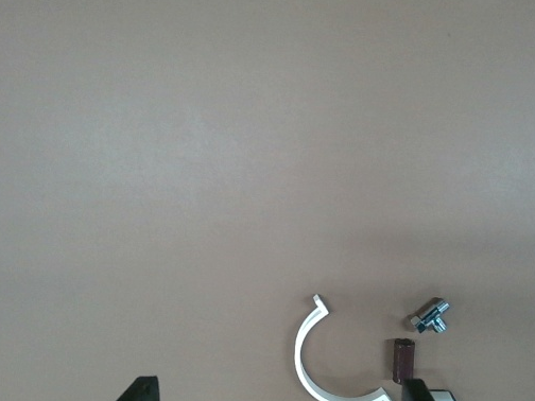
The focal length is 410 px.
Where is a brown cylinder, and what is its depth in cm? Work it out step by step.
Pixel: (404, 347)
Endpoints: (402, 381), (404, 339)
Size in pixels = √((404 - 402)² + (381 - 339)²) = 42 px
Real size ≈ 6.1 cm
Distance = focal length · real size / size in pixels = 410 · 6.1 / 42 = 59.5 cm
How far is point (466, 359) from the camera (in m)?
0.615
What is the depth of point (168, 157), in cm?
56.5
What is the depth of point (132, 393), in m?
0.134
